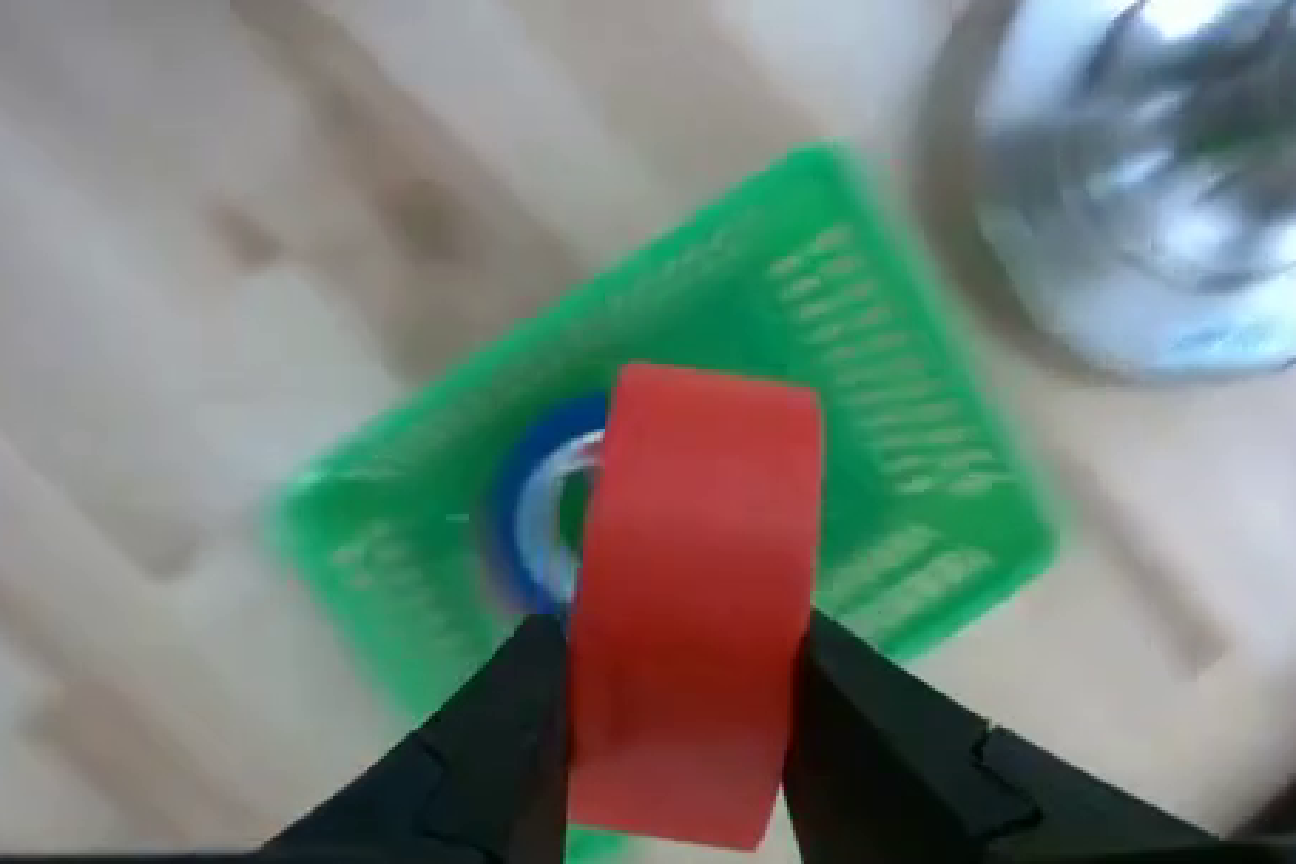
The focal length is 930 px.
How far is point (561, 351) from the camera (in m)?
0.24
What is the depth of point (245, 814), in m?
0.27
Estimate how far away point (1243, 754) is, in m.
0.30
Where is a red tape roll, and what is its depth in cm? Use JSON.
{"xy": [703, 513], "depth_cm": 9.6}
